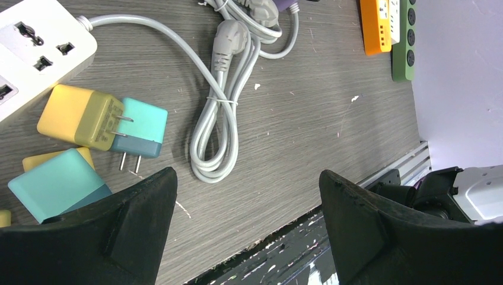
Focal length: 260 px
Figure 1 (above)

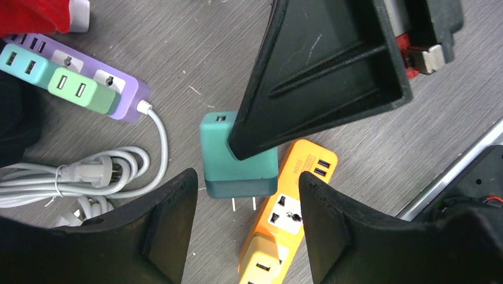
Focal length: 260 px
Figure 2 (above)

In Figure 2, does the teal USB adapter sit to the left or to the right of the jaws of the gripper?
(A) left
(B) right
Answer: A
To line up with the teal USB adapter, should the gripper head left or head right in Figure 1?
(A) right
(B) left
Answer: B
